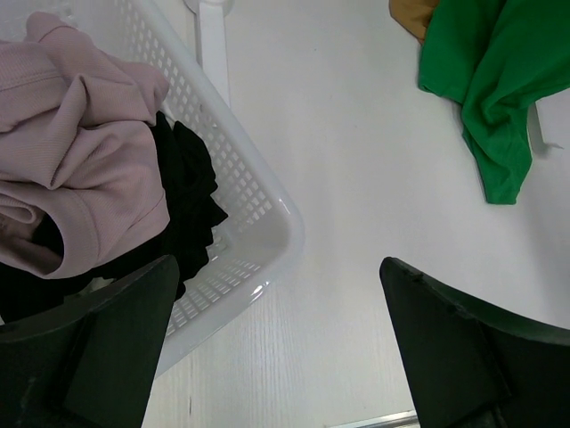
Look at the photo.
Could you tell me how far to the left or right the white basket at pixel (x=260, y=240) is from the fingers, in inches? 0.9 in to the left
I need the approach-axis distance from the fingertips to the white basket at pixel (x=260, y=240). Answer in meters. 0.113 m
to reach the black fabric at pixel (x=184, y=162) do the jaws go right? no
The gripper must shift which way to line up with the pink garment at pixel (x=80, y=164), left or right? left
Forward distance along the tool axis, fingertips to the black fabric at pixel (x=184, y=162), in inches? 6.2 in
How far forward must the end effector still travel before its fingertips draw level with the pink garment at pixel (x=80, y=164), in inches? 3.8 in
